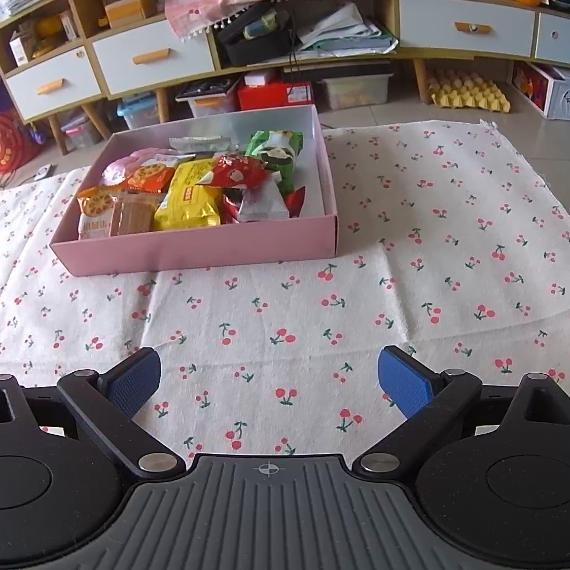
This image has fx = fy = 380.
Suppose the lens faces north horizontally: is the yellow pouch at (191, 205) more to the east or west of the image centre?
west

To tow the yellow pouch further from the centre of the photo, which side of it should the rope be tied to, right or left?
left

